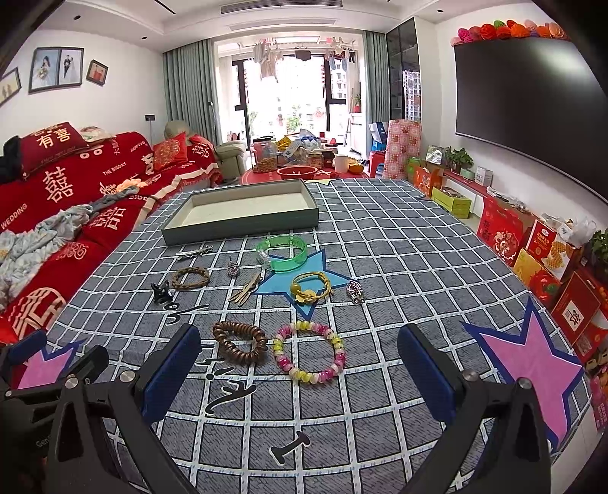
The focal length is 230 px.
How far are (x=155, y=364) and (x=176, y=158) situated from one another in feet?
7.889

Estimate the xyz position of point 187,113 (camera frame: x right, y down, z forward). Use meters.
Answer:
(-1.650, -2.192, 2.723)

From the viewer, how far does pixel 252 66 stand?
3402 millimetres

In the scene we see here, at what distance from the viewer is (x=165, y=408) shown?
0.063m

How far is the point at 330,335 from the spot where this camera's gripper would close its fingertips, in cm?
9.5

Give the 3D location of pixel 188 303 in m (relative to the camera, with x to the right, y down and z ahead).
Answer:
(-0.136, 0.055, 0.265)

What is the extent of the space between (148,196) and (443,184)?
100.12 inches

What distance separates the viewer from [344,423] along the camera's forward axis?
14.4cm

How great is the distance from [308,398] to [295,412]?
1.6cm

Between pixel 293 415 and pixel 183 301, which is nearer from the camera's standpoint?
pixel 293 415

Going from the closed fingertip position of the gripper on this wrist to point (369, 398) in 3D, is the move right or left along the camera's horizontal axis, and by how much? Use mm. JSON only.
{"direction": "right", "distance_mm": 57}

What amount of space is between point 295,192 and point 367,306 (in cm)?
40.0

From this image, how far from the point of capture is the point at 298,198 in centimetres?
54.4

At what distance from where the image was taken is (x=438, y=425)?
0.125m

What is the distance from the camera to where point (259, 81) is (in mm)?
3608

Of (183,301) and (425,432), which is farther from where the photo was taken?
(183,301)

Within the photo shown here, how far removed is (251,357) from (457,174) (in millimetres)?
2505

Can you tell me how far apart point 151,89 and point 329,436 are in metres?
3.758

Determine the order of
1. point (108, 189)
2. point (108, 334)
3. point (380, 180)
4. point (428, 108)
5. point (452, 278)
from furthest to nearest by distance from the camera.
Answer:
point (428, 108) > point (108, 189) > point (380, 180) > point (452, 278) > point (108, 334)

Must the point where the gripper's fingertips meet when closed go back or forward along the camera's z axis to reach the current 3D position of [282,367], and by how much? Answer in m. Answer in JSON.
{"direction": "forward", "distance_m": 0.059}

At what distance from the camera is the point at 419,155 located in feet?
7.540

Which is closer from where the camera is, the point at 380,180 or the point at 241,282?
the point at 241,282

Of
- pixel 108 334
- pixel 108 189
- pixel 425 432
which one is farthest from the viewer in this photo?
pixel 108 189

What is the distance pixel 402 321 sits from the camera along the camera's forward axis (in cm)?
22.3

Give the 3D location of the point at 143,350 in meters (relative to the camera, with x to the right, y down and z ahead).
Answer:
(-0.169, 0.099, 0.202)

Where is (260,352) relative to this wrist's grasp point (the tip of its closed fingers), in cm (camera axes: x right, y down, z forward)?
(-3.4, 4.6, 6.5)

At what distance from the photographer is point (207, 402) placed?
0.160 metres
